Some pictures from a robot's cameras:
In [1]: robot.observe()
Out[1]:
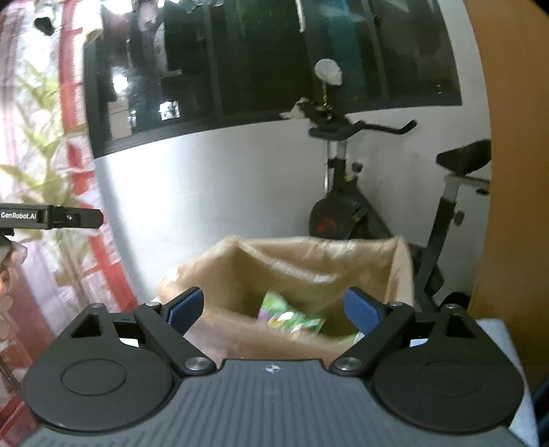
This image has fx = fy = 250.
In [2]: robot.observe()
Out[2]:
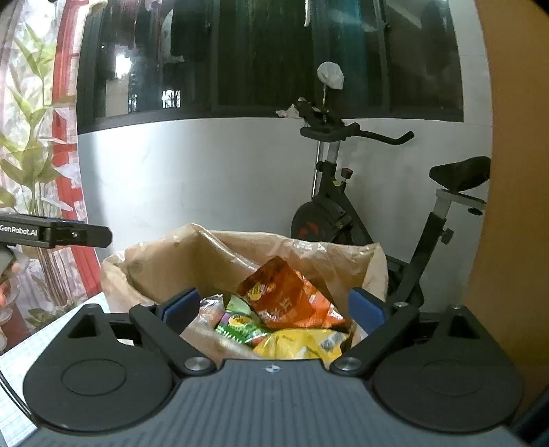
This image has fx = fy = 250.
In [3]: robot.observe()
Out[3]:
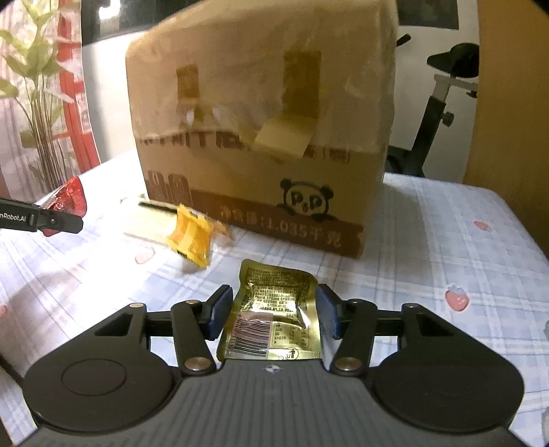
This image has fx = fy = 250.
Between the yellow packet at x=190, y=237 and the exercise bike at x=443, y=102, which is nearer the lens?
The yellow packet sits closer.
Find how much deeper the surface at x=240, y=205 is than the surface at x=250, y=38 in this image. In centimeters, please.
About 9.5 centimetres.
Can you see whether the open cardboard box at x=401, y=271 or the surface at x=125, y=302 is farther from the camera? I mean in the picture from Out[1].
The surface at x=125, y=302 is more distant.
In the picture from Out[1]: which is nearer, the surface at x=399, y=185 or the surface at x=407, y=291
The surface at x=407, y=291.
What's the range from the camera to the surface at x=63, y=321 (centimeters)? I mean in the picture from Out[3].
That's 15.7 centimetres.
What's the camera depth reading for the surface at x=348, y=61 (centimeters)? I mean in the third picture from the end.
139.7 centimetres, roughly.
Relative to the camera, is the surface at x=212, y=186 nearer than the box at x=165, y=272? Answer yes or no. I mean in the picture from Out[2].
no
